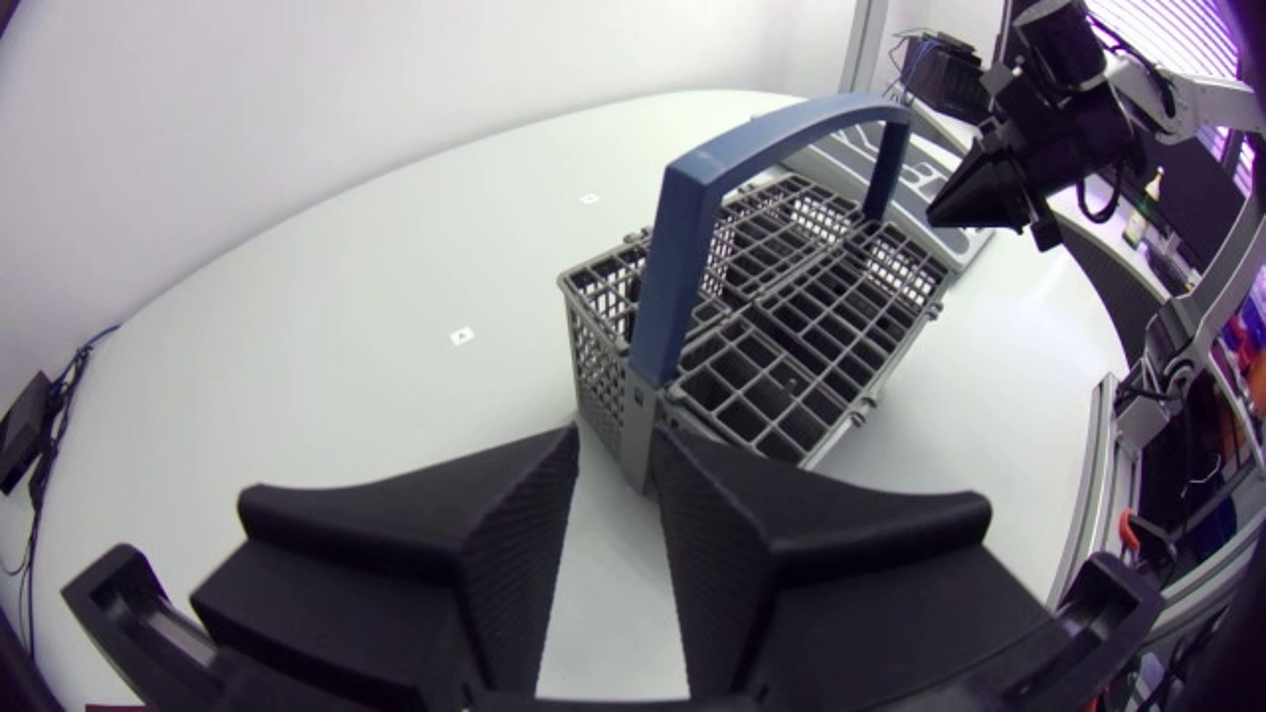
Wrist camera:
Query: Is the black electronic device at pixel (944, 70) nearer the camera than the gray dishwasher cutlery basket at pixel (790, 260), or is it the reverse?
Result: gray dishwasher cutlery basket
